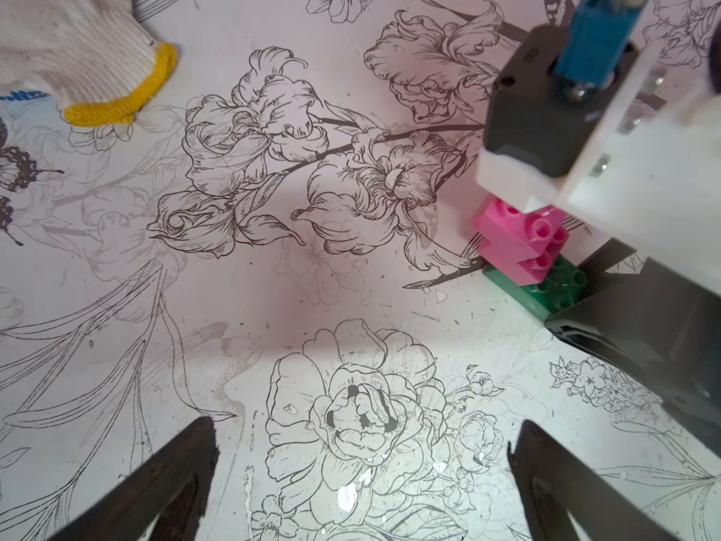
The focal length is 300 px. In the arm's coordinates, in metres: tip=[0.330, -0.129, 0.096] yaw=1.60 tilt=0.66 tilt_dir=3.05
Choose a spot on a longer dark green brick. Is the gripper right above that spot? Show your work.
Longer dark green brick: pixel (554, 288)
Going straight down, the gripper lands at: (353, 384)
Gap right in the image ≈ 0.112 m
Gap up in the image ≈ 0.050 m
Image right, in the arm's axes = (cos(yaw), sin(yaw)) = (cos(1.60), sin(1.60)) = (-0.029, 1.000)
Image up, in the arm's axes = (-sin(yaw), cos(yaw)) = (-1.000, -0.029)
Move = gap right × image right + gap up × image up = 0.112 × (-0.029, 1.000) + 0.050 × (-1.000, -0.029) = (-0.053, 0.111) m
Target = tip + move = (0.330, -0.129) + (-0.053, 0.111) = (0.277, -0.018) m
Length of the move = √((-0.053)² + 0.111²) = 0.123 m
Lined up (within 0.02 m)? 0.123 ≥ 0.02, so no
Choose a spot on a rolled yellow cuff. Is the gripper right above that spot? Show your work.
Rolled yellow cuff: pixel (127, 102)
Going straight down, the gripper lands at: (353, 384)
Gap right in the image ≈ -0.136 m
Gap up in the image ≈ 0.156 m
Image right, in the arm's axes = (cos(yaw), sin(yaw)) = (cos(1.60), sin(1.60)) = (-0.029, 1.000)
Image up, in the arm's axes = (-sin(yaw), cos(yaw)) = (-1.000, -0.029)
Move = gap right × image right + gap up × image up = -0.136 × (-0.029, 1.000) + 0.156 × (-1.000, -0.029) = (-0.152, -0.141) m
Target = tip + move = (0.330, -0.129) + (-0.152, -0.141) = (0.178, -0.270) m
Length of the move = √((-0.152)² + (-0.141)²) = 0.207 m
Lined up (within 0.02 m)? 0.207 ≥ 0.02, so no
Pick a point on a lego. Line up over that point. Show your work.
Lego: pixel (528, 254)
Going straight down, the gripper lands at: (353, 384)
Gap right in the image ≈ 0.080 m
Gap up in the image ≈ 0.062 m
Image right, in the arm's axes = (cos(yaw), sin(yaw)) = (cos(1.60), sin(1.60)) = (-0.029, 1.000)
Image up, in the arm's axes = (-sin(yaw), cos(yaw)) = (-1.000, -0.029)
Move = gap right × image right + gap up × image up = 0.080 × (-0.029, 1.000) + 0.062 × (-1.000, -0.029) = (-0.064, 0.078) m
Target = tip + move = (0.330, -0.129) + (-0.064, 0.078) = (0.266, -0.051) m
Length of the move = √((-0.064)² + 0.078²) = 0.101 m
Lined up to begin with (within 0.02 m)? 0.101 ≥ 0.02, so no
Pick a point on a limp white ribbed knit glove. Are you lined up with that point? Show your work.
Limp white ribbed knit glove: pixel (64, 52)
Going straight down, the gripper lands at: (353, 384)
Gap right in the image ≈ -0.176 m
Gap up in the image ≈ 0.186 m
Image right, in the arm's axes = (cos(yaw), sin(yaw)) = (cos(1.60), sin(1.60)) = (-0.029, 1.000)
Image up, in the arm's axes = (-sin(yaw), cos(yaw)) = (-1.000, -0.029)
Move = gap right × image right + gap up × image up = -0.176 × (-0.029, 1.000) + 0.186 × (-1.000, -0.029) = (-0.181, -0.181) m
Target = tip + move = (0.330, -0.129) + (-0.181, -0.181) = (0.149, -0.310) m
Length of the move = √((-0.181)² + (-0.181)²) = 0.256 m
Lined up (within 0.02 m)? 0.256 ≥ 0.02, so no
